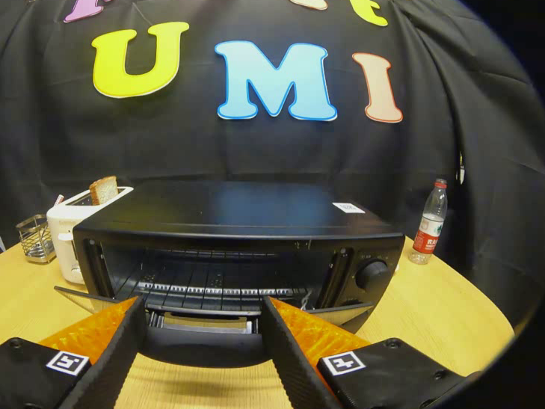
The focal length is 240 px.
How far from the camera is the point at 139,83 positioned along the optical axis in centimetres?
51.1

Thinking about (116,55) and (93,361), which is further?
(116,55)

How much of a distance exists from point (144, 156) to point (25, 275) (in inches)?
18.23

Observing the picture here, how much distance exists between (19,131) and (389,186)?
129.3cm

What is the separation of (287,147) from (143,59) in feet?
1.710

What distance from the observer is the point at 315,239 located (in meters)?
0.186

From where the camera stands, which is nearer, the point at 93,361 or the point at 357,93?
the point at 93,361

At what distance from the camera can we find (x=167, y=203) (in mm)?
244

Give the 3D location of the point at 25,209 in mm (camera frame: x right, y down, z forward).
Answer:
(-810, 25, 484)

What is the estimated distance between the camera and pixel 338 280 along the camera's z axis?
0.692ft

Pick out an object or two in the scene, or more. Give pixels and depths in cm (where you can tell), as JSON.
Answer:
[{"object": "water bottle", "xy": [430, 222]}, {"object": "wire rack", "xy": [210, 280]}, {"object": "black toaster oven", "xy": [240, 228], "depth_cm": 19.2}, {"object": "small wire holder", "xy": [36, 238]}]

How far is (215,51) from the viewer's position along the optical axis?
0.541 metres

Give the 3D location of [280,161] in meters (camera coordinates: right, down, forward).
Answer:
(0.026, -0.134, 0.660)

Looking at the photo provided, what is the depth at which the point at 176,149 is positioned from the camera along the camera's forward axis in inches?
23.13

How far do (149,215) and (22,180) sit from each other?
29.56 inches

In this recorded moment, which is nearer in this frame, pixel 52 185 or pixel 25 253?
pixel 25 253

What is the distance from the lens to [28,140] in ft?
1.435

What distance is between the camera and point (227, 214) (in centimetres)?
22.2
